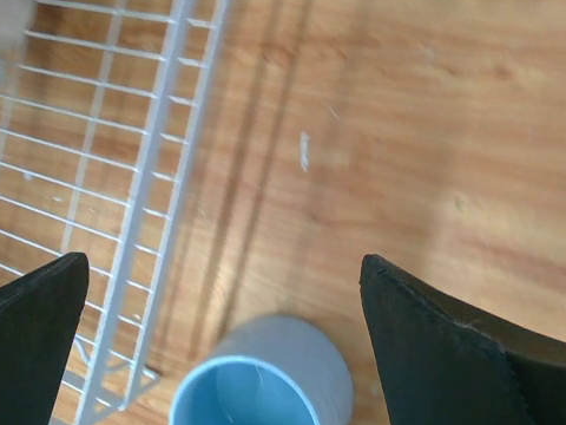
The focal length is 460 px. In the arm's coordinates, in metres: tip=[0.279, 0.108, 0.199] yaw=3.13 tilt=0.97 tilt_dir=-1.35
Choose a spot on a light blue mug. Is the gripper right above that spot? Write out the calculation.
Light blue mug: pixel (263, 417)
Where the gripper would land: (317, 250)
Gap right in the image ≈ -0.041 m
Gap up in the image ≈ -0.120 m
Image right, in the arm's axes = (cos(yaw), sin(yaw)) = (cos(3.13), sin(3.13)) = (-1.000, 0.012)
Image up, in the arm's axes = (-sin(yaw), cos(yaw)) = (-0.012, -1.000)
Move = gap right × image right + gap up × image up = -0.041 × (-1.000, 0.012) + (-0.120) × (-0.012, -1.000) = (0.042, 0.120) m
Goal = tip + move = (0.279, 0.108) + (0.042, 0.120) = (0.321, 0.228) m
Distance to move = √(0.042² + 0.120²) = 0.127 m
Lined up (within 0.02 m)? 0.127 ≥ 0.02, so no
